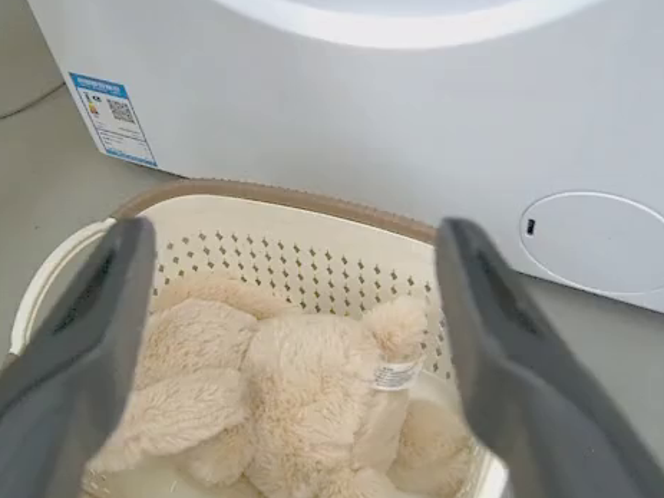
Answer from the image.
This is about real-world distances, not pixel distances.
- d(point (218, 108), point (529, 194)): 26.2 centimeters
- camera depth of the basket @ (278, 204): 50.6 centimeters
- distance camera to the plush toy @ (297, 393): 43.8 centimeters
- point (178, 119) distance from viewpoint: 62.3 centimeters
